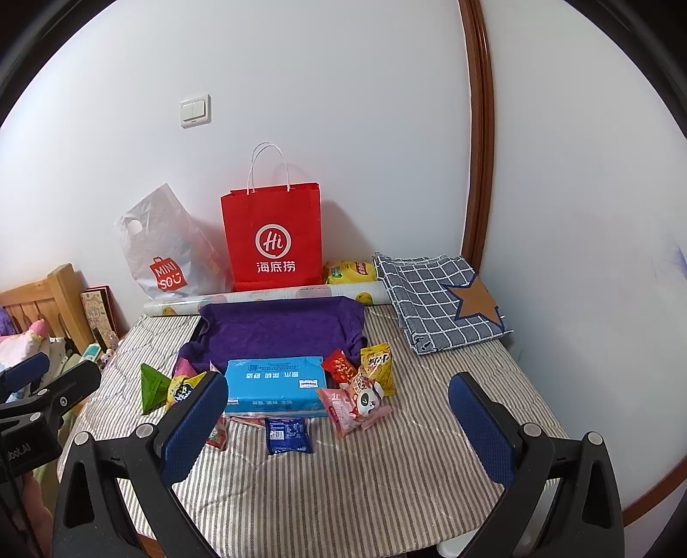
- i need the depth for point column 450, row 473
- ~0.275 m
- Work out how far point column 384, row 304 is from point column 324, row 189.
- ~0.339 m
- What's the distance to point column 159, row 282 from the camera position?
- ~0.561 m
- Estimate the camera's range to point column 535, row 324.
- ~0.508 m
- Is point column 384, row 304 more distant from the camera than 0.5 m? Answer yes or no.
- yes
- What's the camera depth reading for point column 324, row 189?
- ~0.660 m
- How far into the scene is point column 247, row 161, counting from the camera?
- ~0.596 m
